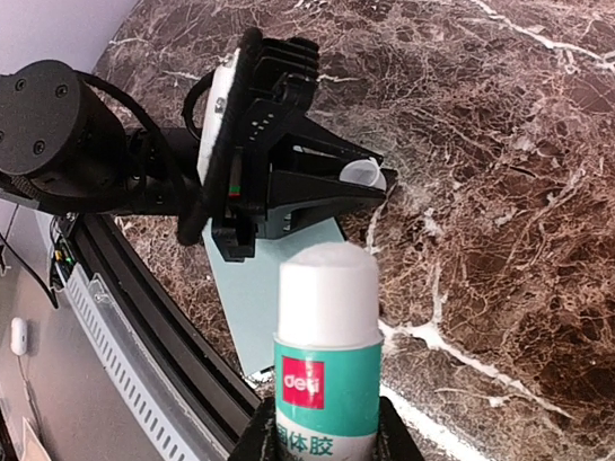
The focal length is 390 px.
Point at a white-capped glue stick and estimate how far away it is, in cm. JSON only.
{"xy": [328, 339], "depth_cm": 7.1}
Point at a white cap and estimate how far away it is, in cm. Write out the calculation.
Position in the image: (328, 283)
Endpoints: (280, 295), (377, 295)
Size in the image = 377 - 280 = 97 px
True size ≈ 2.0 cm
Depth = focal length · true size / size in the image = 390 · 2.0 / 97 = 8.0 cm
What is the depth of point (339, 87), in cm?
29.7
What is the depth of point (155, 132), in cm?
20.4
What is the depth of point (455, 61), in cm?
25.6
